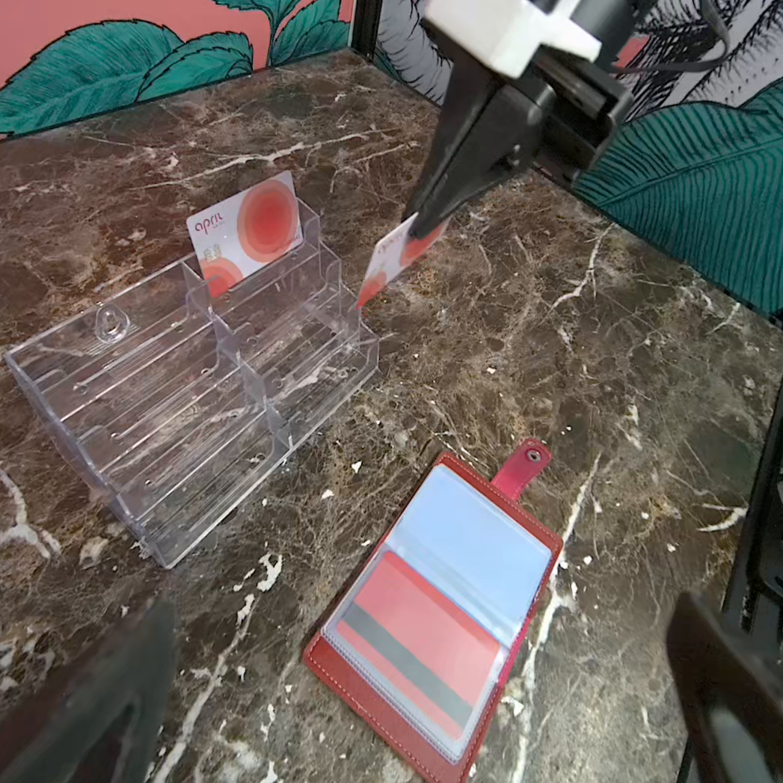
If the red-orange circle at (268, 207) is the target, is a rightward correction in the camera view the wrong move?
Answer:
yes
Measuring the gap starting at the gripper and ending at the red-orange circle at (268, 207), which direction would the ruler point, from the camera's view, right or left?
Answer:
left
